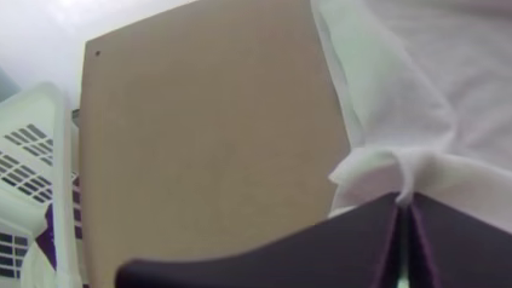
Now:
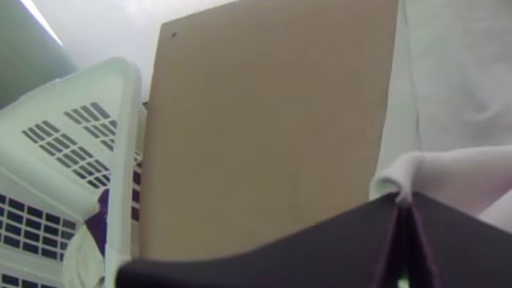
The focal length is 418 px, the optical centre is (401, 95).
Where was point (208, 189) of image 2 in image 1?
[143, 204]
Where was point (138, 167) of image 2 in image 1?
[76, 186]
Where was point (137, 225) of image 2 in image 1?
[81, 244]
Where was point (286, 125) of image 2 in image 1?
[208, 138]
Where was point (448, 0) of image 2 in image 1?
[358, 4]
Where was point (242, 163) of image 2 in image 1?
[171, 178]
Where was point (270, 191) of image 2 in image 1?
[199, 203]
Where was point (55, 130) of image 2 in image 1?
out of view
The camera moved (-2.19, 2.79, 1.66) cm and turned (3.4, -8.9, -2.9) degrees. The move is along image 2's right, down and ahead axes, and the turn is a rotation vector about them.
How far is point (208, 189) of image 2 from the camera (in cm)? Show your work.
In image 1: (143, 204)
Lens distortion: too large to triangulate
Depth by eye ≈ 33.7 cm
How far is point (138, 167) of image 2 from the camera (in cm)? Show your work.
In image 1: (76, 186)
Lens distortion: too large to triangulate
Depth by eye ≈ 35.5 cm
